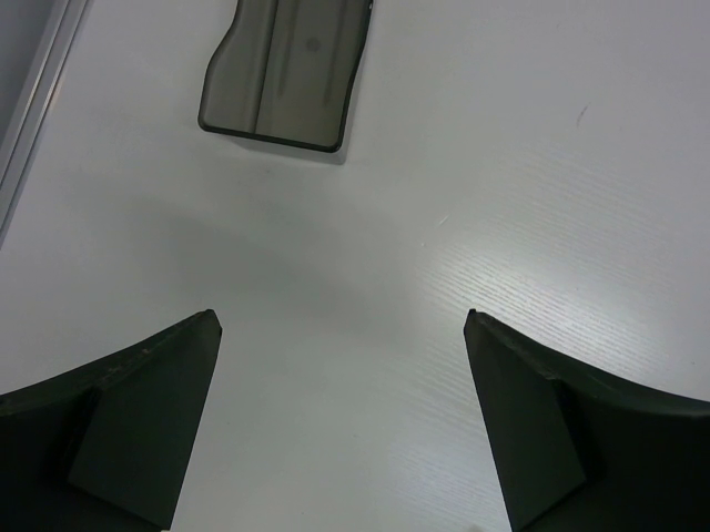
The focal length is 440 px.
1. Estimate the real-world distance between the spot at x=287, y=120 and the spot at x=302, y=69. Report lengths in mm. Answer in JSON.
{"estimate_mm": 35}
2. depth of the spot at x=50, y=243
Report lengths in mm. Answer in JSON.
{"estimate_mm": 312}
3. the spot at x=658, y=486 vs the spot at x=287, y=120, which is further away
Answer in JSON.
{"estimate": "spot at x=287, y=120"}
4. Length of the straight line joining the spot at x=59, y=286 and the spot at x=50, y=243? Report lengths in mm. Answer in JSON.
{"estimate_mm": 32}
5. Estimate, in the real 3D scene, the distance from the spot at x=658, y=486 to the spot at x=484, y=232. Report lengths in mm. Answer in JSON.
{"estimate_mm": 246}
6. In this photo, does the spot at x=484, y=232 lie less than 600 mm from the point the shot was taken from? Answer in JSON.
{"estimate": true}
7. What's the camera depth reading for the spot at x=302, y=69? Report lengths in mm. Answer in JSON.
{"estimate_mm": 290}
